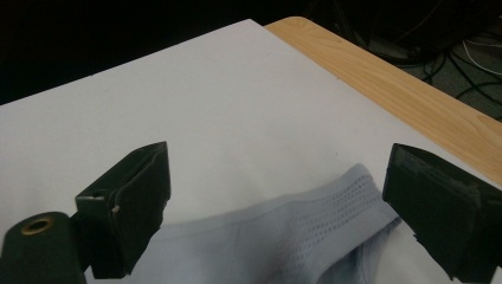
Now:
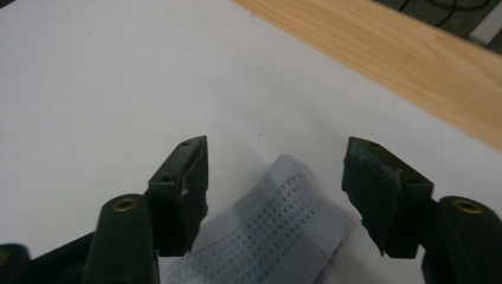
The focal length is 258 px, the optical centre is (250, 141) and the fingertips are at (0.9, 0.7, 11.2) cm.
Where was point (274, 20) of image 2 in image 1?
[350, 85]
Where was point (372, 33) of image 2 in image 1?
[425, 106]
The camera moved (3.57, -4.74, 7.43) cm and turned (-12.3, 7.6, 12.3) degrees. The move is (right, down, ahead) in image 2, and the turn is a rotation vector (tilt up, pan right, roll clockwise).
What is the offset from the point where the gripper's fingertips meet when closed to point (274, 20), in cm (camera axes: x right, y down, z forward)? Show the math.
Match in image 1: (350, 85)
Lens distortion: small
With the camera's turn undone = (350, 85) rotated by (12.3, -7.6, -12.3) degrees = (298, 9)
Parallax in x = 298 − 274 = 24 px
Pixels from centre = 298 − 250 = 48 px
Depth = (focal length × move right − pixels from centre × move ahead) / parallax = (258 × 3.57 − 48 × 7.43) / 24 = (921.06 − 356.64) / 24 = 564.42 / 24 = 23.5 cm
Right of the camera = (x − centre x) × depth / focal length = (274 − 250) × 23.5 / 258 = 2.2 cm
Down from the camera = (y − centre y) × depth / focal length = (20 − 141) × 23.5 / 258 = -11.0 cm
Offset = (right, down, depth) − fingertips = (2.2, -11.0, 23.5) − (0.9, 0.7, 11.2) = (1.3, -11.7, 12.3) cm
Between the fingers? no
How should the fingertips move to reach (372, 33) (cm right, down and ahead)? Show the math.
Match in image 1: (425, 106)
Lens distortion: small
With the camera's turn undone = (425, 106) rotated by (12.3, -7.6, -12.3) degrees = (372, 19)
Parallax in y = 19 − 33 = -14 px
Pixels from centre = 19 − 141 = -122 px
Depth = (focal length × move down − pixels from centre × move ahead) / parallax = (258 × (-4.74) − (-122) × 7.43) / (-14) = (-1222.92 − (-906.46)) / (-14) = -316.46 / (-14) = 22.6 cm
Right of the camera ≈ 10.8 cm
Down from the camera ≈ -9.6 cm
Offset = (right, down, depth) − fingertips = (10.8, -9.6, 22.6) − (0.9, 0.7, 11.2) = (9.9, -10.3, 11.4) cm
Between the fingers? no
